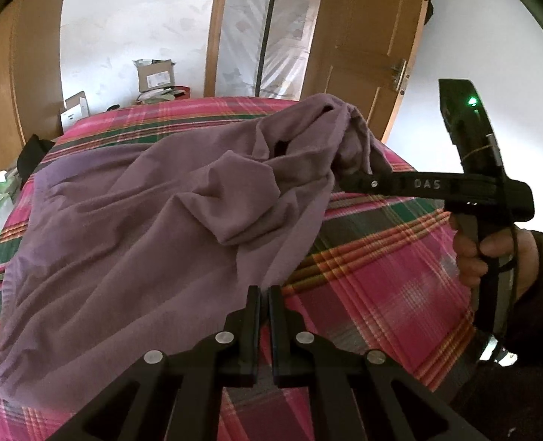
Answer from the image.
Give me the range from the camera to point <427, 286>. 0.201 m
Give me the range from the camera to point <281, 347>. 0.075 m
Give me the range from the camera to point <212, 52>. 1.092 m
Give me the range from the camera to point <147, 293>. 0.143 m
Give me the range from the camera to point <370, 185>. 0.187 m
